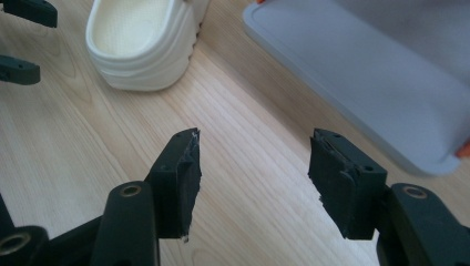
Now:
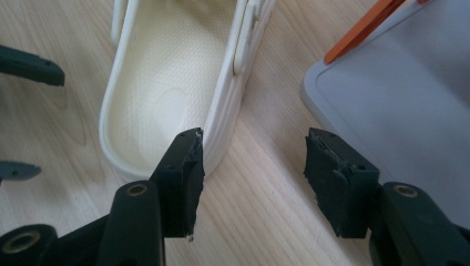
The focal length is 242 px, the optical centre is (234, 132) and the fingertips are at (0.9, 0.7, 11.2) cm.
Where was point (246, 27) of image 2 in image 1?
out of view
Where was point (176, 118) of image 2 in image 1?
[145, 36]
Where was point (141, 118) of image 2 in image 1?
[118, 34]
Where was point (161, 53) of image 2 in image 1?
out of view
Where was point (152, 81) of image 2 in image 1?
[126, 17]
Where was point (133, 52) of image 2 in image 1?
out of view
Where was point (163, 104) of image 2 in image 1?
[135, 28]
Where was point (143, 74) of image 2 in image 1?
[119, 13]
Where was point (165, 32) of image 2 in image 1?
out of view
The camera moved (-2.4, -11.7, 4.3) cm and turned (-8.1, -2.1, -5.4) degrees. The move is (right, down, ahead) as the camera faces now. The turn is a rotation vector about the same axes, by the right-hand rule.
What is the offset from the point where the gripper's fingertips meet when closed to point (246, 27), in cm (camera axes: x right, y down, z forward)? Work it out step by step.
Match in image 1: out of view, so can't triangulate
Estimated depth ≈ 14.0 cm
Right of the camera = (x - centre x) * depth / focal length = (246 - 234) * 14.0 / 242 = 0.7 cm
Down from the camera = (y - centre y) * depth / focal length = (27 - 132) * 14.0 / 242 = -6.1 cm
From the fingertips = (right, down, depth) - fingertips = (0.7, -6.1, 14.0) - (0.9, 0.7, 11.2) = (-0.2, -6.8, 2.8) cm
Is that point where the fingertips would close? no
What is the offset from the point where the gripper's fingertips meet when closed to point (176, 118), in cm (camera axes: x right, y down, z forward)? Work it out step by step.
Match in image 1: (145, 36)
Lens distortion: small
Corrected for the turn = (145, 36) rotated by (8.1, 2.1, 5.4) degrees = (161, -13)
Shift in y = -13 - 118 = -131 px
Pixels from centre = -13 - 132 = -145 px
Depth = (focal length * move down - pixels from centre * move ahead) / shift = (242 * (-11.7) - (-145) * 4.3) / (-131) = (-2831.4 - (-623.5)) / (-131) = -2207.9 / (-131) = 16.9 cm
Right of the camera = (x - centre x) * depth / focal length = (176 - 234) * 16.9 / 242 = -4.1 cm
Down from the camera = (y - centre y) * depth / focal length = (118 - 132) * 16.9 / 242 = -1.0 cm
From the fingertips = (right, down, depth) - fingertips = (-4.1, -1.0, 16.9) - (0.9, 0.7, 11.2) = (-5.0, -1.7, 5.7) cm
Is that point where the fingertips would close? no
